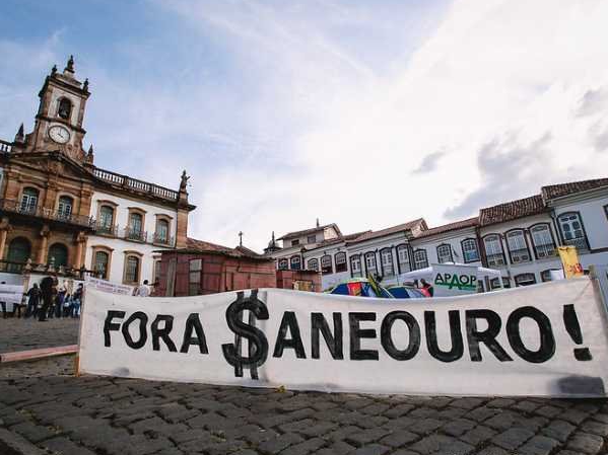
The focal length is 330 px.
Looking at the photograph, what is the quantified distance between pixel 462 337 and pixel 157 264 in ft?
88.2

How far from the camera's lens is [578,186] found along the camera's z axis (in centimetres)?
2260

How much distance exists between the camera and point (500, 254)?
24.6 meters

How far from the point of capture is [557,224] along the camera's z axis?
2241 centimetres

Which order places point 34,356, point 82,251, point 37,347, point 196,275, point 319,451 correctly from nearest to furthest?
1. point 319,451
2. point 34,356
3. point 37,347
4. point 196,275
5. point 82,251

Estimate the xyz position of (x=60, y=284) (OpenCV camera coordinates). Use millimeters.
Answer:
(-14943, 3514, 18954)

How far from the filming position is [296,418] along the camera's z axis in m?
2.64

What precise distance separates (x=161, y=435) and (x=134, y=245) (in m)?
26.6

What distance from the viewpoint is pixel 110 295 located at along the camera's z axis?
4367 mm

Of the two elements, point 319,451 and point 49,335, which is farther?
point 49,335

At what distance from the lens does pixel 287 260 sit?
38337mm

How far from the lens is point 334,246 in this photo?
34.6 meters

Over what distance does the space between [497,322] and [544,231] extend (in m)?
24.4

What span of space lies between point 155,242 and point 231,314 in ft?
85.4

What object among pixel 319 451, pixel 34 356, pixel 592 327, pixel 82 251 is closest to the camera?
pixel 319 451

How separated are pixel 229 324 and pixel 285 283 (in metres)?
19.2

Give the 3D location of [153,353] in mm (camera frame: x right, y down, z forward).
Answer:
(-1899, 1593, 3954)

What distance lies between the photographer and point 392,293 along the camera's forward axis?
10036 millimetres

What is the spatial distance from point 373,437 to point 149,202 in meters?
29.4

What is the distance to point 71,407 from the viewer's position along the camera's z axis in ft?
9.09

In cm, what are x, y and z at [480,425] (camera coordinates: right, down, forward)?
(131, 149, 249)

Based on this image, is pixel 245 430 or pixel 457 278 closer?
pixel 245 430

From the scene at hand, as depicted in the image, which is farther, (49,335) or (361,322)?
(49,335)
